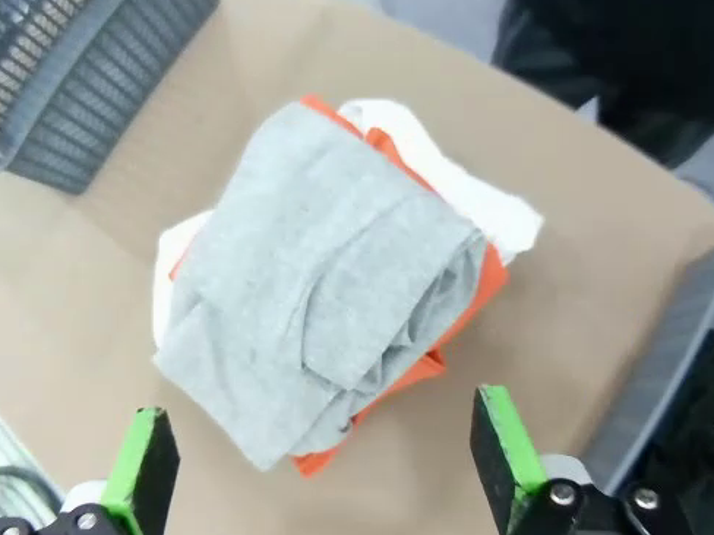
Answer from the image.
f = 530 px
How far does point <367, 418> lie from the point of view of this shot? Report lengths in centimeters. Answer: I'd say 43.5cm.
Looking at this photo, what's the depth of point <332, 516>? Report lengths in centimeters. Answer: 42.5cm or so.
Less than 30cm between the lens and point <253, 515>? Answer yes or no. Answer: No.
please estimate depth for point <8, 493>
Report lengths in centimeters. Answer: Somewhere near 64.0cm.
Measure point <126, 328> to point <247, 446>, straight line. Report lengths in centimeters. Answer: Roughly 18.6cm.
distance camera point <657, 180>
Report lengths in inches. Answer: I'd estimate 16.7in.
